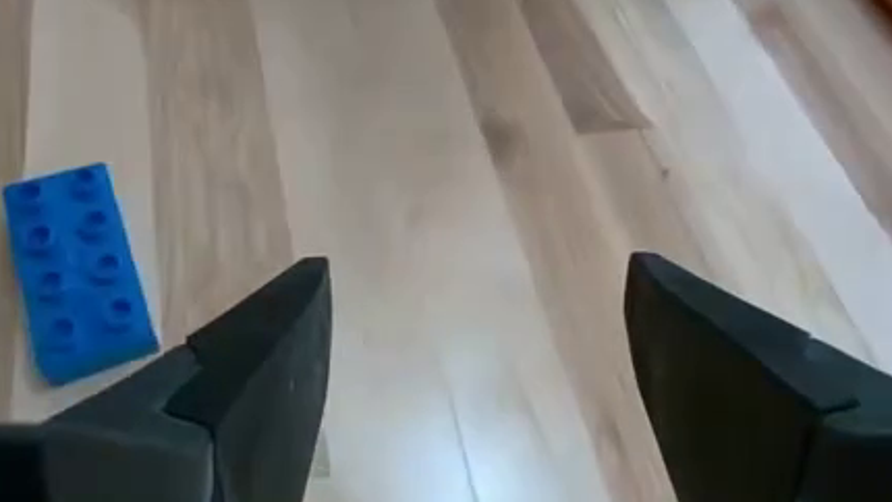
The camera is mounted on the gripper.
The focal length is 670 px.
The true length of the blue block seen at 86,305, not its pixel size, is 6.6 centimetres.
